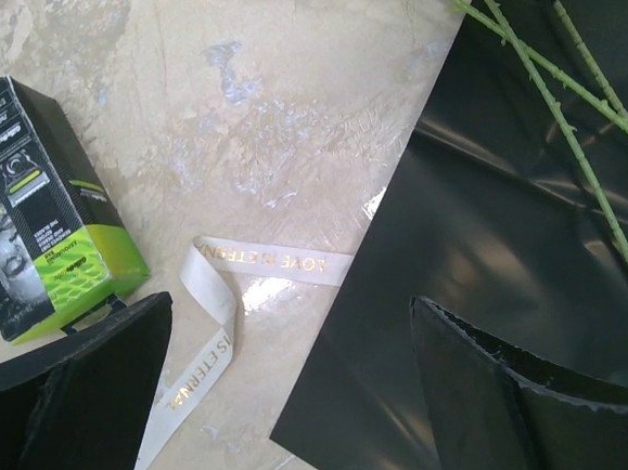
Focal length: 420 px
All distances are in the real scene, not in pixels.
straight-line distance the spot at pixel (4, 104) to the spot at pixel (375, 156) ... 28 cm
the spot at pixel (299, 315) depth from viewpoint ... 32 cm
the spot at pixel (375, 156) depth from viewpoint ... 32 cm
line length the spot at pixel (481, 419) to the spot at pixel (554, 198) ... 26 cm
farther from camera (the spot at pixel (481, 419) vs the spot at pixel (554, 198)) ... The spot at pixel (554, 198)
Euclidean the spot at pixel (187, 37)–the spot at pixel (318, 120) ... 14 cm
the spot at pixel (187, 37) z distance from camera ... 35 cm
